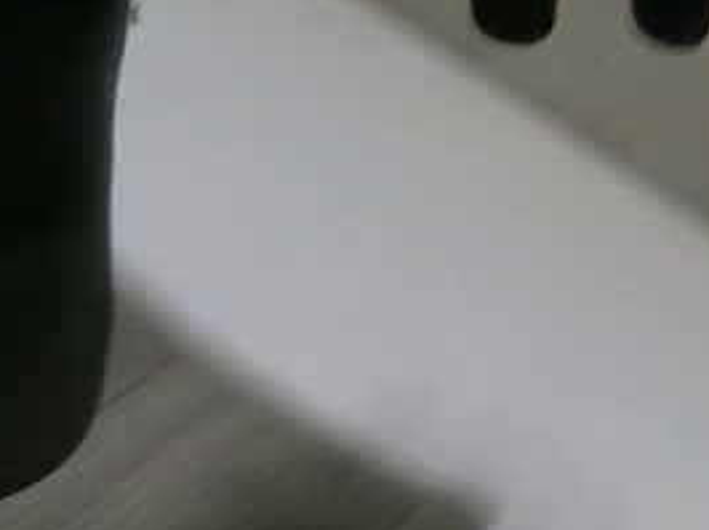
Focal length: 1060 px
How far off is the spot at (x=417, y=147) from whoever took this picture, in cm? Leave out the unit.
56.6

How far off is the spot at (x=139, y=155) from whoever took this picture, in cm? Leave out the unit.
43.4

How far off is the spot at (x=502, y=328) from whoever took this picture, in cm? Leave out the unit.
44.2

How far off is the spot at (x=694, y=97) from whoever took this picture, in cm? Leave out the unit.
65.6

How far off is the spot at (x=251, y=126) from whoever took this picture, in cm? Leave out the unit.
50.0

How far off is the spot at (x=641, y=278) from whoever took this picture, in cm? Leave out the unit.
55.5

